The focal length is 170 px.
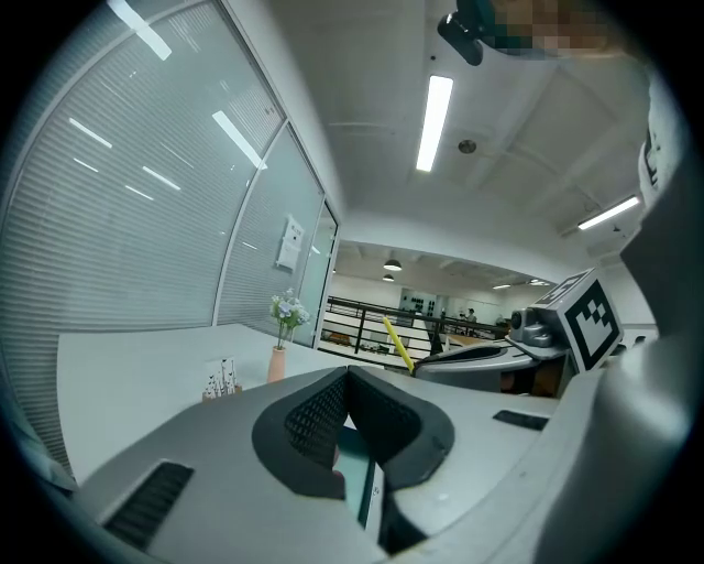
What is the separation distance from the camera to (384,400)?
0.223 feet

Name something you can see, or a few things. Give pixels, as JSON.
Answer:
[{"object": "knife", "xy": [400, 346]}]

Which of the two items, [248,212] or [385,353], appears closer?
[248,212]

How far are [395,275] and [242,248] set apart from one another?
412.6 cm

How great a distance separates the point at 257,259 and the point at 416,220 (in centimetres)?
290.2

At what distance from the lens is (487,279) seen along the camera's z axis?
4.38 metres

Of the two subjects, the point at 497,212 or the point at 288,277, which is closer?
the point at 288,277

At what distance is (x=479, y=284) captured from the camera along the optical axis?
4.39 meters

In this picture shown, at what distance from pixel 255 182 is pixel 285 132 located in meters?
0.60

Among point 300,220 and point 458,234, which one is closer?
point 300,220

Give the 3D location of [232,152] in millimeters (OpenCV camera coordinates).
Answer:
(-733, -788, 721)

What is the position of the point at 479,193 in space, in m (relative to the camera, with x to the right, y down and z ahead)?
(2.664, -1.885, 2.778)

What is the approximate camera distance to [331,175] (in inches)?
86.56

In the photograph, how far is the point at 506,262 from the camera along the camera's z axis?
8.904 ft

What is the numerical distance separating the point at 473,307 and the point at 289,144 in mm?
5608

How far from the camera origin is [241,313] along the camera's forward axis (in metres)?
1.11

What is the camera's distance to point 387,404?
6.6 cm

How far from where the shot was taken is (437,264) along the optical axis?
457.9cm
